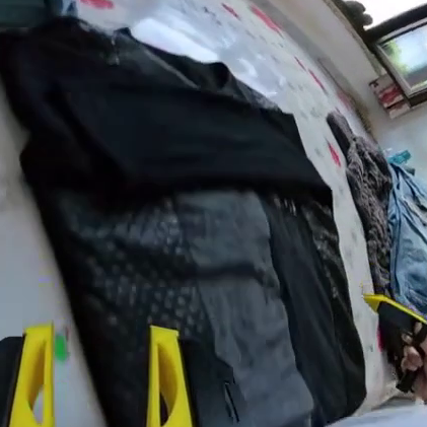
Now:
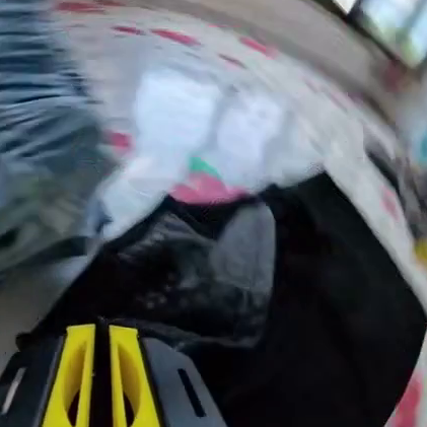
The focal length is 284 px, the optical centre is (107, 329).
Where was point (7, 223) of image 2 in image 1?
out of view
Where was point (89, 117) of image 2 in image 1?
out of view
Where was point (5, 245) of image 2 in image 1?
out of view
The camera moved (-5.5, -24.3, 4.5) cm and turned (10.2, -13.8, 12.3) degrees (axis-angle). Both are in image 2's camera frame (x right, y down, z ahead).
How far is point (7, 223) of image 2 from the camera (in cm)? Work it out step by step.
Match in image 1: out of view, so can't triangulate
Depth by eye ~ 15.3 cm
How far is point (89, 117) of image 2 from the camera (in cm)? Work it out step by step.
Match in image 1: out of view, so can't triangulate
Depth by eye ~ 14.4 cm
